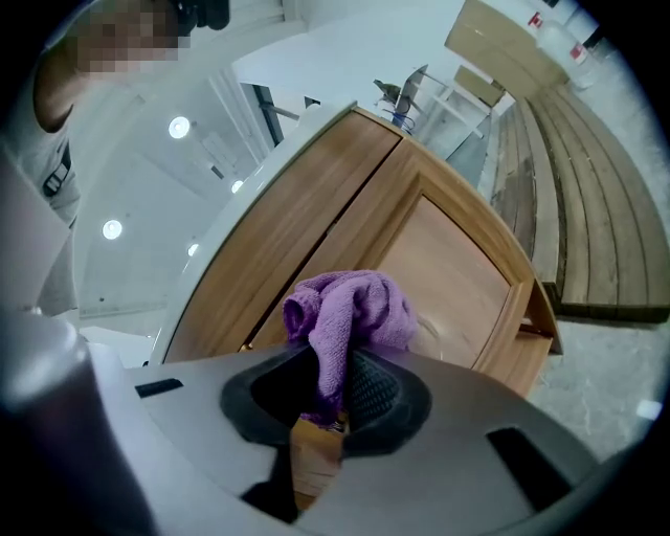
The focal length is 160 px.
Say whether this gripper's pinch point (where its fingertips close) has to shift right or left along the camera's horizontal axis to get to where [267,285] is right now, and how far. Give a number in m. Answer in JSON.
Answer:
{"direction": "left", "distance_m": 0.049}

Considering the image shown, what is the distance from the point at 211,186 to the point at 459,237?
640.4 cm

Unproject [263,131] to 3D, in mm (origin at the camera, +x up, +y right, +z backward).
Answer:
(4248, -2211, -4020)

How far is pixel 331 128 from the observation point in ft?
0.487

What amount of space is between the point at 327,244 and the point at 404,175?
109 mm

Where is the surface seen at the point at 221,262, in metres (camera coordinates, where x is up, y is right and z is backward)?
(0.000, -0.105, -0.133)

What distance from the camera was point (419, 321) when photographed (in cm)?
13.7

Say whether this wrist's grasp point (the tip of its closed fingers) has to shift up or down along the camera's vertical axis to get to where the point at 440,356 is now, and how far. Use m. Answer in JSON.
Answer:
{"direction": "down", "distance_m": 0.048}

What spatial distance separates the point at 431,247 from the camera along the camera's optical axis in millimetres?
144

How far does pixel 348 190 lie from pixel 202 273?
0.165 metres

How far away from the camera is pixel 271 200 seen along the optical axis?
13.9 centimetres

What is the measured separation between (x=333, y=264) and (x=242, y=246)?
8.6cm

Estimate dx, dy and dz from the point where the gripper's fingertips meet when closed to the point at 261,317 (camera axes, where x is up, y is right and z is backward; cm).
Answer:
(0.3, -5.6, -2.3)

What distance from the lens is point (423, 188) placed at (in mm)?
145

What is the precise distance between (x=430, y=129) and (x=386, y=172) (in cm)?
228.3

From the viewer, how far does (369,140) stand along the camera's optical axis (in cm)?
14.8

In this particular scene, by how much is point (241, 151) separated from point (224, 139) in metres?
0.841

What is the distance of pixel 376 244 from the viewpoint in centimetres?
13.7

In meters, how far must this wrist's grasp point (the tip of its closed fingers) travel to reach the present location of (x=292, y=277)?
0.054

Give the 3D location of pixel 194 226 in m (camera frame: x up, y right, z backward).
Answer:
(1.245, -4.829, -4.455)

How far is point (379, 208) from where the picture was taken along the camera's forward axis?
13.9cm

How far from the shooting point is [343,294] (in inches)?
3.62
